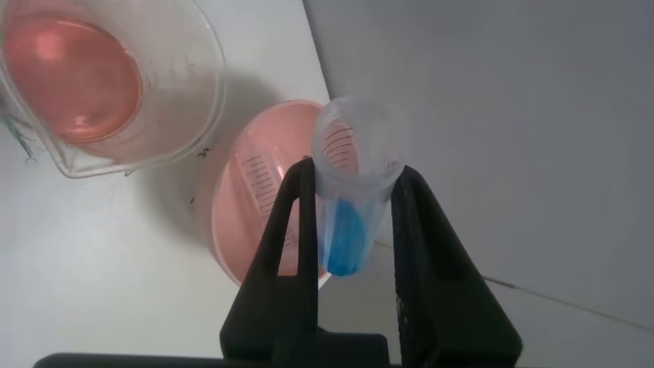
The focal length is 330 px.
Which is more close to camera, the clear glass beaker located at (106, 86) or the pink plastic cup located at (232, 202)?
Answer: the clear glass beaker
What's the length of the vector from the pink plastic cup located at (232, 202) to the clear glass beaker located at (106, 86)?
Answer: 12.2 cm
